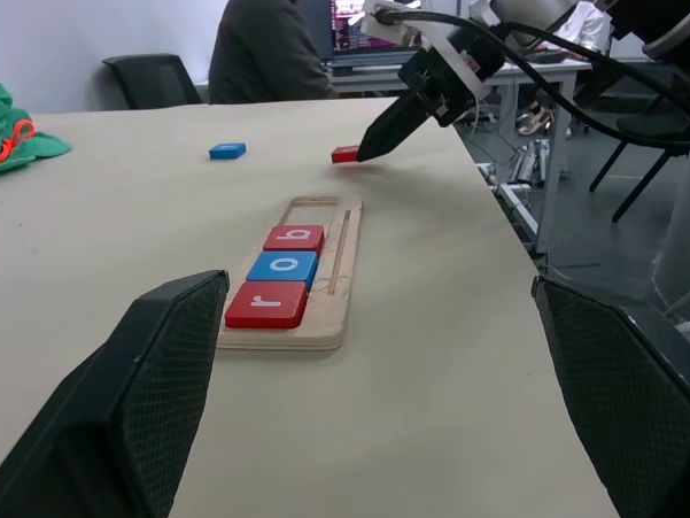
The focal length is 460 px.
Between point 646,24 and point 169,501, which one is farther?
point 646,24

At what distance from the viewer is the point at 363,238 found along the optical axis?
27.8 centimetres

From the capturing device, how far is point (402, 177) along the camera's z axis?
370mm

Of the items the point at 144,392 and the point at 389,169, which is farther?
the point at 389,169

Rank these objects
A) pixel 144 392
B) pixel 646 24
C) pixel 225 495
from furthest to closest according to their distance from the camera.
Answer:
pixel 646 24 > pixel 225 495 > pixel 144 392

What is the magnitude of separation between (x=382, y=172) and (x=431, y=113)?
62mm

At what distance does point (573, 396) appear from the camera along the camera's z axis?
0.274 feet

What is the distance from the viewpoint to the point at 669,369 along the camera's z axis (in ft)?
0.198

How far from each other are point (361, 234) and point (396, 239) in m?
0.023

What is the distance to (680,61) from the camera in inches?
11.33

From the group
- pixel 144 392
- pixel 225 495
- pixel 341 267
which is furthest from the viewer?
pixel 341 267

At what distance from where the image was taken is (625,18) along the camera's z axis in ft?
0.945

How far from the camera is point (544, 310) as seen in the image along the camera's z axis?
96 mm

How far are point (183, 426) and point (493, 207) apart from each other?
0.274 m

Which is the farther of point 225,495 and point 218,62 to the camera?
point 218,62

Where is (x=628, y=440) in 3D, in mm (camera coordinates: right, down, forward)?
(43, 28, 67)

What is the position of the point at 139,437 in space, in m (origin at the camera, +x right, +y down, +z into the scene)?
(-0.028, 0.024, 0.061)

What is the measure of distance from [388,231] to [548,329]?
0.634 feet

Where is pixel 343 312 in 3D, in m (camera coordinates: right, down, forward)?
(-0.001, 0.023, 0.193)

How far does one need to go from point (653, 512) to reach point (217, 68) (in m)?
1.071

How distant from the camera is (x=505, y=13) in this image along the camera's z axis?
29.8cm

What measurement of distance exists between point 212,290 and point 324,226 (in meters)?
0.191

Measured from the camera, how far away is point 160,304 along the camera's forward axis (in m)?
0.074
